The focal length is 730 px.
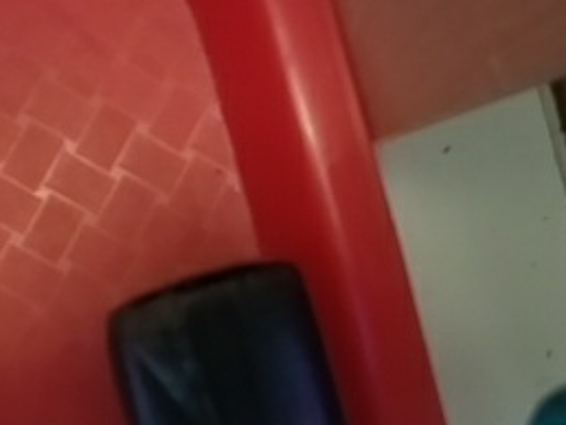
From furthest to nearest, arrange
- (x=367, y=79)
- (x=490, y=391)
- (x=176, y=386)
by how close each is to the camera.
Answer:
(x=490, y=391) → (x=367, y=79) → (x=176, y=386)

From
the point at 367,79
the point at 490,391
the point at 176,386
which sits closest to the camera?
the point at 176,386

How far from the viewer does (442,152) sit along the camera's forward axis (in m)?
0.135

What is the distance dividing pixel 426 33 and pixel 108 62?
2.12 inches

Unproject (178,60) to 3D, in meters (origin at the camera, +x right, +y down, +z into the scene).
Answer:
(-0.016, -0.024, 0.115)

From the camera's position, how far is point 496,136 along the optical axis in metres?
0.137

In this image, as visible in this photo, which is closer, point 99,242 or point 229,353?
point 229,353

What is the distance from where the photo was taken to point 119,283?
0.112 metres

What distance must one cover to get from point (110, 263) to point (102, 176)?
0.014 m

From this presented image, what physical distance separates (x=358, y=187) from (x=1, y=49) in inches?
2.31

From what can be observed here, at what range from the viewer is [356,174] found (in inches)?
4.03

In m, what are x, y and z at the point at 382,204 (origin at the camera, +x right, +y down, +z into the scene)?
(0.014, -0.001, 0.104)

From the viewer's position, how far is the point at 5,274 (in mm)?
109

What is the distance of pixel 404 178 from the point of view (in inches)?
5.27

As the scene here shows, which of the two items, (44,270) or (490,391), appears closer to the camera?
(44,270)

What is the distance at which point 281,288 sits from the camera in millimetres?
76

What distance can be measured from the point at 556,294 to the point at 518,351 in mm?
13

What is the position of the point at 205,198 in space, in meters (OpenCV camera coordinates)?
(-0.012, -0.002, 0.115)

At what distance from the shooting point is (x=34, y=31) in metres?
0.111

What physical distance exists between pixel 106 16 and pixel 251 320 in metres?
0.062

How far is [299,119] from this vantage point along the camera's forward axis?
0.336 ft

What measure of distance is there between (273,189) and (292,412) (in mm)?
42

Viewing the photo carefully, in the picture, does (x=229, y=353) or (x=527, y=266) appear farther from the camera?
(x=527, y=266)
